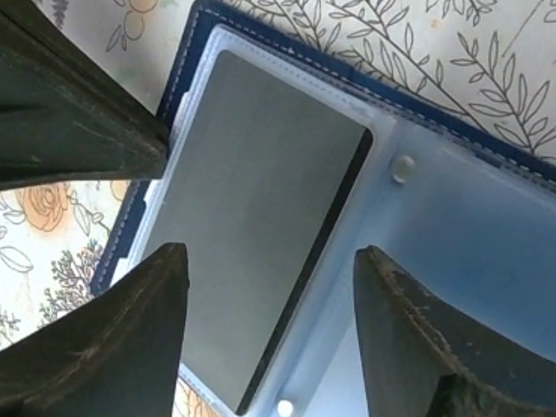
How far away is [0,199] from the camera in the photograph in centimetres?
25.2

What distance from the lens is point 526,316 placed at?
144 mm

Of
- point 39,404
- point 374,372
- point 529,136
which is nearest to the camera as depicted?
point 39,404

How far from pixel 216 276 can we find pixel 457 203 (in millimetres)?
70

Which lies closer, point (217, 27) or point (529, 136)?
point (529, 136)

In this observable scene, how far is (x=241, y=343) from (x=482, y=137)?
8.5 cm

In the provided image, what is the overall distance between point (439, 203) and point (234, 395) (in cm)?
8.0

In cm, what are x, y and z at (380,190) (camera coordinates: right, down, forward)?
(2.5, -0.5, 15.9)

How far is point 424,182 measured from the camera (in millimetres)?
155

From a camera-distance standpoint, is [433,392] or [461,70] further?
[461,70]

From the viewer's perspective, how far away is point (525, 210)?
14.4 cm

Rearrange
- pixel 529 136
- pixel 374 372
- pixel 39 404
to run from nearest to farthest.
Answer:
pixel 39 404
pixel 374 372
pixel 529 136

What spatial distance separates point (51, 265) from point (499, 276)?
0.525ft

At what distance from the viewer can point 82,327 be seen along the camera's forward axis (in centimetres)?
9.4

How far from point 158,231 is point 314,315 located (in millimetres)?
55

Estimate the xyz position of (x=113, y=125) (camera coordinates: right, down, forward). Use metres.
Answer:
(-0.045, -0.023, 0.177)

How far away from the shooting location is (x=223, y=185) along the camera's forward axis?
0.181 metres

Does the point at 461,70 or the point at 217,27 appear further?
the point at 217,27

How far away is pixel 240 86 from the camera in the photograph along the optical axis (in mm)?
176

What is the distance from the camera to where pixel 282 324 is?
175 millimetres

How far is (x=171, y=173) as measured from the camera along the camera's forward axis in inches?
7.54

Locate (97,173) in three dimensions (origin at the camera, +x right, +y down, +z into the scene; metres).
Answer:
(-0.052, -0.010, 0.188)

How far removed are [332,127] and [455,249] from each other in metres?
0.042
